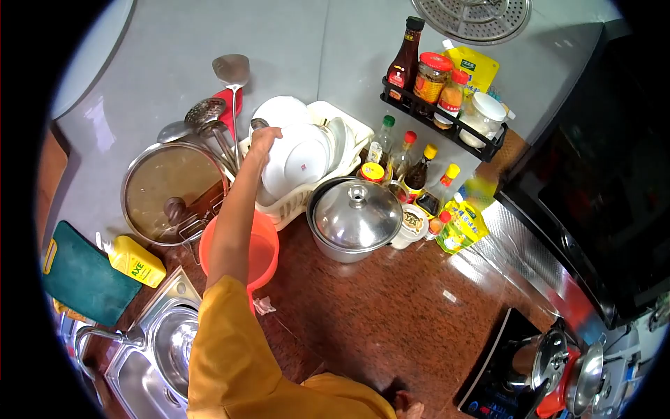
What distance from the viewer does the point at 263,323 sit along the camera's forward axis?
452 millimetres

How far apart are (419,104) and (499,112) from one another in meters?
0.166

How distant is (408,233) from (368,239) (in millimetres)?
119

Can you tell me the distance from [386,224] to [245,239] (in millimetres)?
303

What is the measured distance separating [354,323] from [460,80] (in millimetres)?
592

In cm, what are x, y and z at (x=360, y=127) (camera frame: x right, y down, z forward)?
(-0.5, -28.5, 68.6)

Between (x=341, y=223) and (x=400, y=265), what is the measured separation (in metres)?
0.239

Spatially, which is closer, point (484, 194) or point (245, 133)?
point (245, 133)

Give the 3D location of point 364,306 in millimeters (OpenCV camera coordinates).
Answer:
(6, 250, 531)

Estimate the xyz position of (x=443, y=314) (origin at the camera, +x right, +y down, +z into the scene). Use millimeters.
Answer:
(241, 305, 553)

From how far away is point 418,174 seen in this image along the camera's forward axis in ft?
1.934

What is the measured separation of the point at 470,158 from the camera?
500mm

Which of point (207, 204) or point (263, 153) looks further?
point (207, 204)

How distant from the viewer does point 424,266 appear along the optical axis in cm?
62.9

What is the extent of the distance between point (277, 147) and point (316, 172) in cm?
14.9

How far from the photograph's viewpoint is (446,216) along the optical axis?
574mm

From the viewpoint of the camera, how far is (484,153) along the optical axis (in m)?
0.362

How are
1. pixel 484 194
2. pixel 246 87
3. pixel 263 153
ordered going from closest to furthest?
1. pixel 263 153
2. pixel 246 87
3. pixel 484 194

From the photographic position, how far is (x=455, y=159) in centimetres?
54.0

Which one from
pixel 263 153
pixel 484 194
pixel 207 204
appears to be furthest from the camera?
pixel 484 194

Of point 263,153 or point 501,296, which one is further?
point 501,296

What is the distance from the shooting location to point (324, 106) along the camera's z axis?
27.84 inches

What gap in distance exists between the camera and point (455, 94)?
33.1 cm
